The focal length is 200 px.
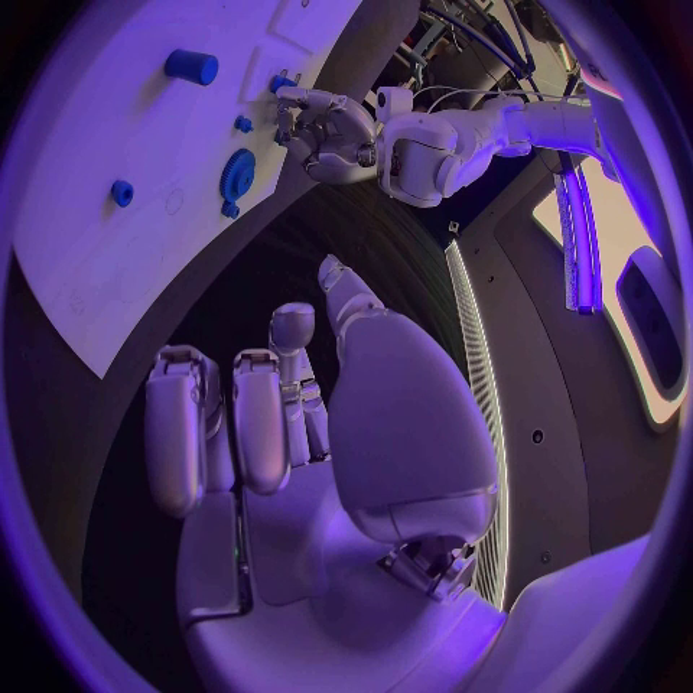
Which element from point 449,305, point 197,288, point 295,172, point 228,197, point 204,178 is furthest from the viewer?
point 449,305

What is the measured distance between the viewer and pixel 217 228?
238 millimetres

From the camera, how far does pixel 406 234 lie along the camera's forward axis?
75.05 inches

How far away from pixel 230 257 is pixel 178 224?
0.21m

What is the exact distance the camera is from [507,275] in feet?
5.30

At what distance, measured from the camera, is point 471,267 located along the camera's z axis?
2.23 metres

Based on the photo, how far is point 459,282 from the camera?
7.554 feet

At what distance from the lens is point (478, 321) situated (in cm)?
177.1

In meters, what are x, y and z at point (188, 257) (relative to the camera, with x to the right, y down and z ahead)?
(-0.203, -0.095, 0.204)

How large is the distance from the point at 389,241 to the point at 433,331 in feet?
2.27

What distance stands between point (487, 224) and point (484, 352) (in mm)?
1824

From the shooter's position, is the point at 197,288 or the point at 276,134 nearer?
the point at 276,134

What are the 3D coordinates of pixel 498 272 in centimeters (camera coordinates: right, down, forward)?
(180.7, -68.3, 174.5)

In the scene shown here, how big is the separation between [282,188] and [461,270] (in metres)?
2.77

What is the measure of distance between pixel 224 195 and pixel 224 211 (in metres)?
0.03

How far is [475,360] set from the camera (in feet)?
5.25

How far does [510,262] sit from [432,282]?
1.02m

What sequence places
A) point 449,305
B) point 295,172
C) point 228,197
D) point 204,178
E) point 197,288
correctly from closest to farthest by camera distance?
point 204,178 < point 228,197 < point 197,288 < point 295,172 < point 449,305

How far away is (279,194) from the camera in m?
0.40

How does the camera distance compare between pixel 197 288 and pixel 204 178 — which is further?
pixel 197 288

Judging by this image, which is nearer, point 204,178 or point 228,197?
point 204,178

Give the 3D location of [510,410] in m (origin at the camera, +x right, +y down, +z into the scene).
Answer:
(1.296, 0.393, 1.130)

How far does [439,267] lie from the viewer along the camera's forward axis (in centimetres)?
226.0
